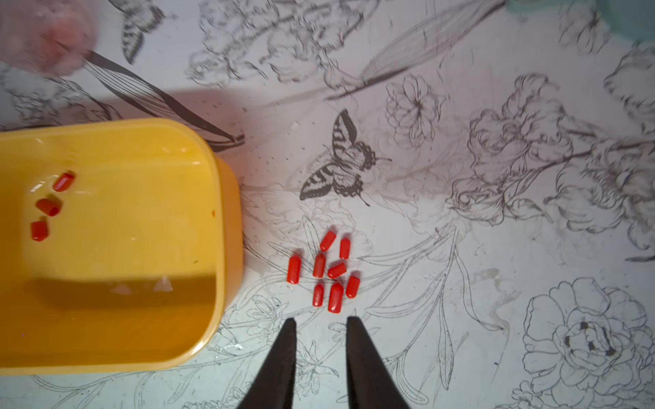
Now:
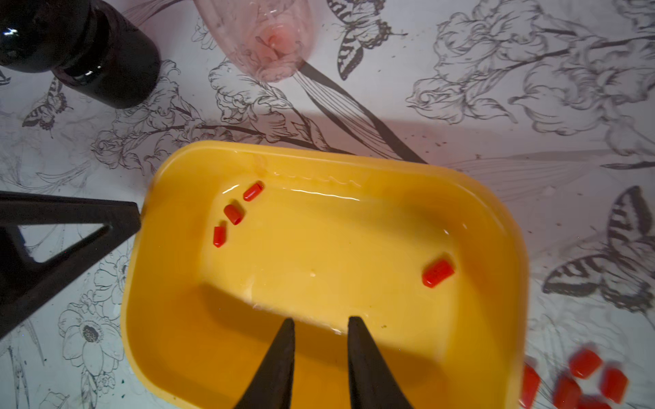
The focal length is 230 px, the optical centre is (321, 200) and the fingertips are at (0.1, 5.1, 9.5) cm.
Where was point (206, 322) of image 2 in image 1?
[42, 311]
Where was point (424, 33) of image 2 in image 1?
[190, 14]
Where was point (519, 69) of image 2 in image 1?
[263, 35]
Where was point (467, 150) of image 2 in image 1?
[237, 106]
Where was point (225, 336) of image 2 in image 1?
[66, 316]
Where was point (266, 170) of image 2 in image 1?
[70, 159]
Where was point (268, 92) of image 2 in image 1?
[64, 86]
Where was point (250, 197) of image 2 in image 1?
[62, 187]
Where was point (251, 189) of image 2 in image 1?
[60, 179]
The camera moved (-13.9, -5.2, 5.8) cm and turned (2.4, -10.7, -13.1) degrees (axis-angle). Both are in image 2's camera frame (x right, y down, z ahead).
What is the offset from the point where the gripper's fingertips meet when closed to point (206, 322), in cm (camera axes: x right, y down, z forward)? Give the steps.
In image 1: (42, 311)
Lens distortion: small
Without the rotation = (42, 311) rotated by (-2.4, 10.7, 13.1) degrees = (112, 250)
Parallax in x = 112 − 206 = -94 px
Pixels from centre = 112 − 321 = -209 px
Depth = (focal length × move right − pixels from centre × move ahead) ÷ parallax = (230 × (-13.9) − (-209) × 5.8) ÷ (-94) = (-3197 − (-1212.2)) ÷ (-94) = -1984.8 ÷ (-94) = 21.1 cm
Right of the camera ≈ -10.6 cm
Down from the camera ≈ 10.5 cm
Offset = (right, down, depth) − fingertips = (-10.6, 10.5, 21.1) − (0.1, 5.1, 9.5) = (-10.7, 5.4, 11.6) cm
If I closed now, would that point be between the fingertips? no
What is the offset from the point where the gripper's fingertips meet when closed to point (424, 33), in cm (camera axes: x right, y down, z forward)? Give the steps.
In image 1: (190, 14)
Lens distortion: small
Without the rotation = (190, 14) rotated by (-2.4, 10.7, 13.1) degrees = (283, 23)
Parallax in x = 283 − 424 = -141 px
Pixels from centre = 283 − 321 = -38 px
Depth = (focal length × move right − pixels from centre × move ahead) ÷ parallax = (230 × (-13.9) − (-38) × 5.8) ÷ (-141) = (-3197 − (-220.4)) ÷ (-141) = -2976.6 ÷ (-141) = 21.1 cm
Right of the camera ≈ 9.5 cm
Down from the camera ≈ -14.3 cm
Offset = (right, down, depth) − fingertips = (9.5, -14.3, 21.1) − (0.1, 5.1, 9.5) = (9.4, -19.4, 11.6) cm
If I closed now, would that point be between the fingertips? no
